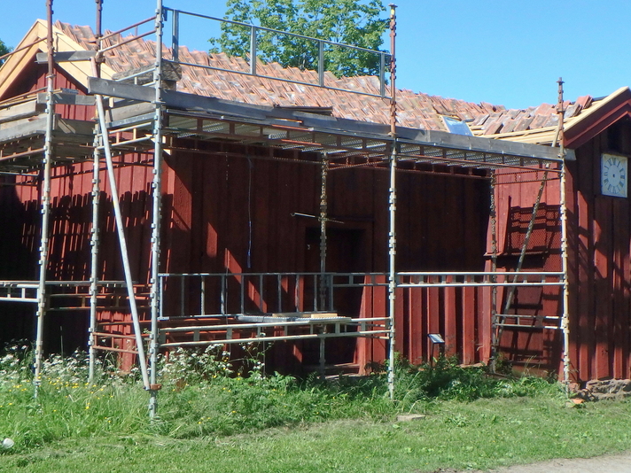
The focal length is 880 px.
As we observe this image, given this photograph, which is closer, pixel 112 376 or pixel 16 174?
pixel 112 376

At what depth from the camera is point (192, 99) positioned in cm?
962

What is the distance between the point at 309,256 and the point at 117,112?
3.98 m

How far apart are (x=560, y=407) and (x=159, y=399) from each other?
5.68 meters

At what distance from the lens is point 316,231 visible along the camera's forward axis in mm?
13441

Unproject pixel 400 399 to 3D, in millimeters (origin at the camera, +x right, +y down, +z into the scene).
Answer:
(1089, 2088, 11254)

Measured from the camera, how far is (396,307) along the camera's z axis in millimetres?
13715

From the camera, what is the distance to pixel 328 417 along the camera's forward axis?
10.3m

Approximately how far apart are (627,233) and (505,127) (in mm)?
2697

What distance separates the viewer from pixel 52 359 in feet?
37.6

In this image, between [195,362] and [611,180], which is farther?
[611,180]

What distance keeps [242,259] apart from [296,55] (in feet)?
74.5

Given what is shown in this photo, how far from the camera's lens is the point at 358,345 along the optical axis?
13634 millimetres

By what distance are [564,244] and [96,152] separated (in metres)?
6.68

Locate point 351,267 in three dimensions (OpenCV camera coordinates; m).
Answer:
(0.58, 0.50, 13.99)

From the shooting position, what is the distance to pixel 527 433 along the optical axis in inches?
398

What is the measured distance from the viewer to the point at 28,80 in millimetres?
15500

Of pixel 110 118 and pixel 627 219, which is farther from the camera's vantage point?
pixel 627 219

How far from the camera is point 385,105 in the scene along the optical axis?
15712 millimetres

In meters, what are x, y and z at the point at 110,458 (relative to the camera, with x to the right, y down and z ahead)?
(-1.86, 2.02, 8.14)

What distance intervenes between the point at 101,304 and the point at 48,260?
6.57ft
